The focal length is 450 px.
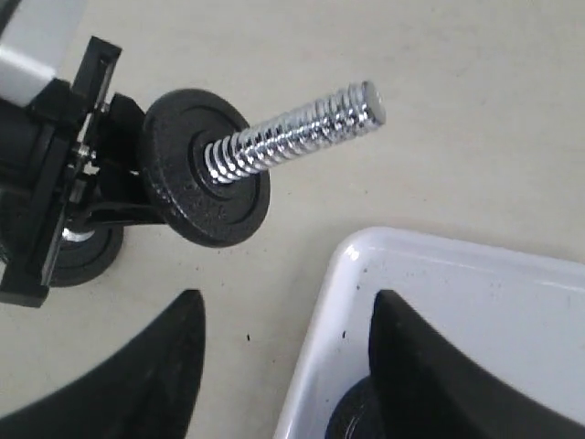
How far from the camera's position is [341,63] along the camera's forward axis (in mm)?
406

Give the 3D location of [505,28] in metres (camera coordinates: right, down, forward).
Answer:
(0.179, -0.143, 0.381)

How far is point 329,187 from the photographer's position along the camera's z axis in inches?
13.25

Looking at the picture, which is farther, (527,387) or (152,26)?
(152,26)

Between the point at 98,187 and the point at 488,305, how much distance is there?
22.4cm

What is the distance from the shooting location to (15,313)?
36.0 centimetres

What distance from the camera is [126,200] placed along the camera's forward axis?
22.7 cm

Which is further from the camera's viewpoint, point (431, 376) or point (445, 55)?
point (445, 55)

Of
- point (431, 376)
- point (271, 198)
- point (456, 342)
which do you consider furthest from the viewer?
point (271, 198)

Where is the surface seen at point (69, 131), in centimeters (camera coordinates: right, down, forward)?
(-10.5, -3.3, 21.6)

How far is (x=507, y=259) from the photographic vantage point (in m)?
0.270

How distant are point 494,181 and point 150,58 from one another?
0.368 metres

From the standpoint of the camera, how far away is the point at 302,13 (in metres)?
0.455

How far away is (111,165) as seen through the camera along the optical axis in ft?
0.754

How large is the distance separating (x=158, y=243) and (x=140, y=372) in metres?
0.292

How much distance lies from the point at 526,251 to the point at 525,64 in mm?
163

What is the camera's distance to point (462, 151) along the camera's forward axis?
0.326 metres
